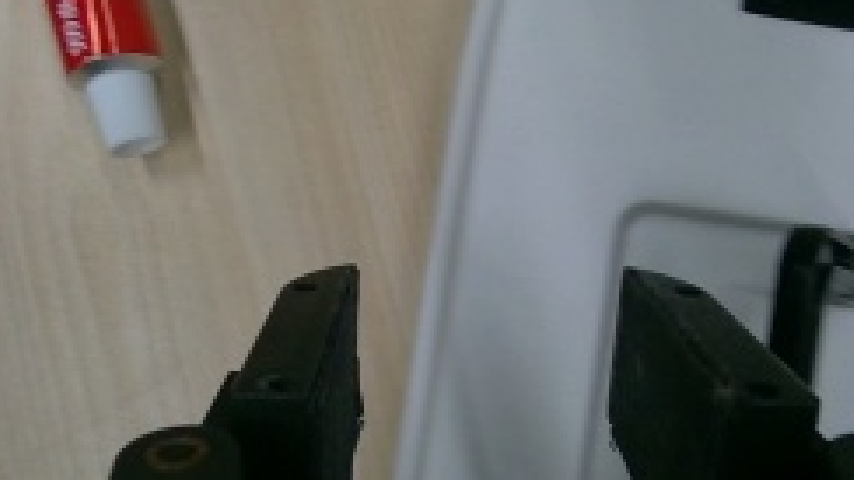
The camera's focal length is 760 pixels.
**Question:** In a per-half count of items, which half's total, left or right, does the lid not add to?
**Answer:** Right.

**Question:** Seen through the back of a slide of this image, which side holds the lid, right or left?
**Answer:** Right.

